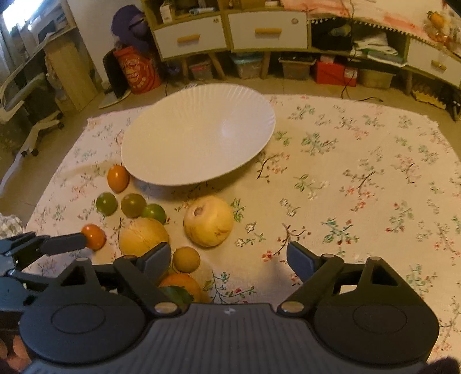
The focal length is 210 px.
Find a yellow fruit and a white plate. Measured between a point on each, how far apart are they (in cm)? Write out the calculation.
Yellow fruit: at (209, 220), depth ≈ 18.8 cm
White plate: at (200, 133), depth ≈ 30.7 cm
Gap across the image ≈ 11.7 cm
Depth gap = 30.7 − 18.8 = 11.9 cm
Total distance = √(gap across the image² + depth gap²) = √(11.7² + 11.9²) = 16.7 cm
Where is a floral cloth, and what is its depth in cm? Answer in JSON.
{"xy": [354, 181], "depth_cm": 21.6}
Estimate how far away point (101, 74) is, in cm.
132.3
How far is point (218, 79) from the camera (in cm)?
107.5
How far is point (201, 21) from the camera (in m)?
0.75
